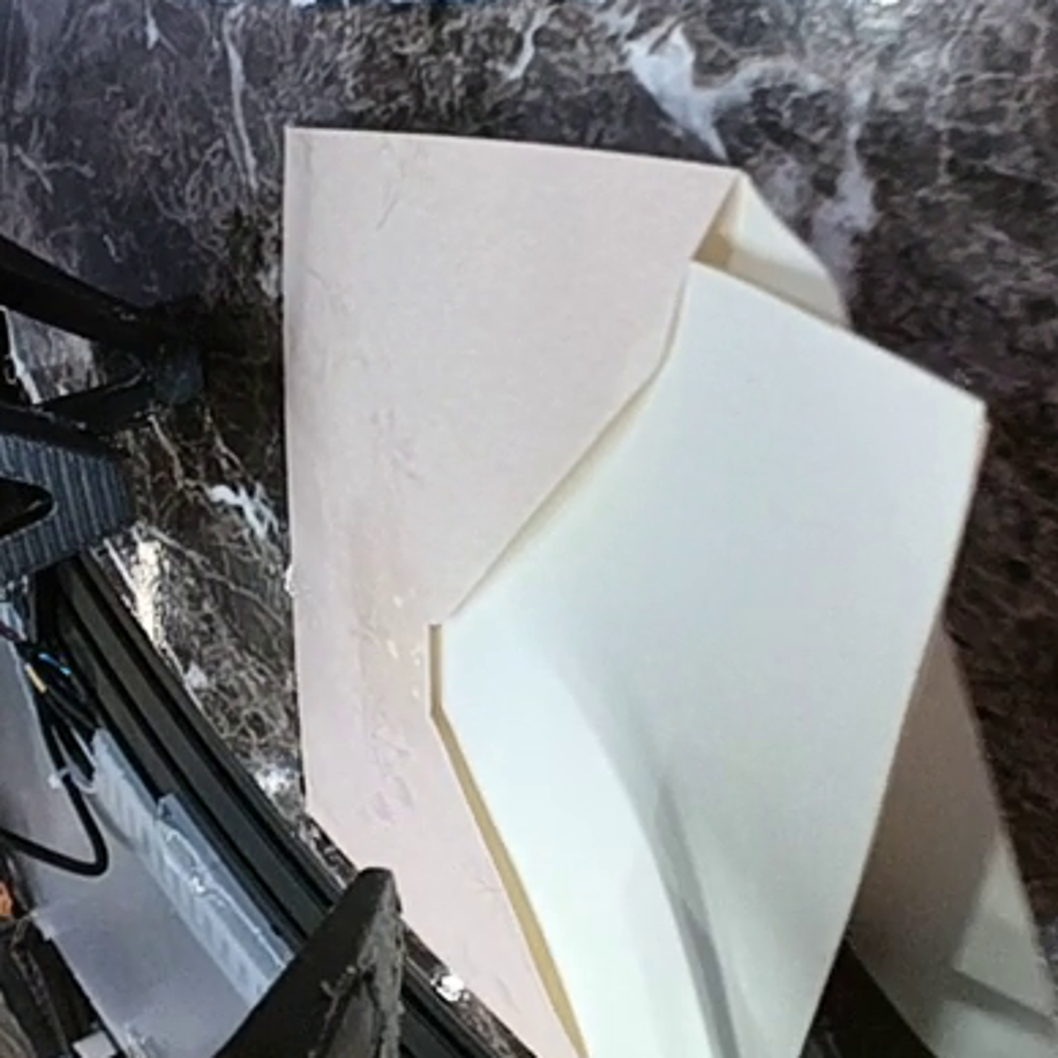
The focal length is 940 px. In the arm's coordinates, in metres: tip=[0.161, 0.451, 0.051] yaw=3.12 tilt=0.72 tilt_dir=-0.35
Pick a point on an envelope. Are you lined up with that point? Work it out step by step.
Envelope: pixel (628, 522)
Going straight down, the gripper lands at: (752, 760)
Gap right in the picture ≈ -0.023 m
Gap up in the picture ≈ 0.031 m
Picture right, in the arm's axes = (cos(yaw), sin(yaw)) = (cos(3.12), sin(3.12)) = (-1.000, 0.022)
Picture up, in the arm's axes = (-sin(yaw), cos(yaw)) = (-0.022, -1.000)
Move = gap right × picture right + gap up × picture up = -0.023 × (-1.000, 0.022) + 0.031 × (-0.022, -1.000) = (0.022, -0.032) m
Goal = tip + move = (0.161, 0.451) + (0.022, -0.032) = (0.183, 0.419) m
Length of the move = √(0.022² + (-0.032)²) = 0.039 m
Lined up (within 0.02 m)? 0.039 ≥ 0.02, so no
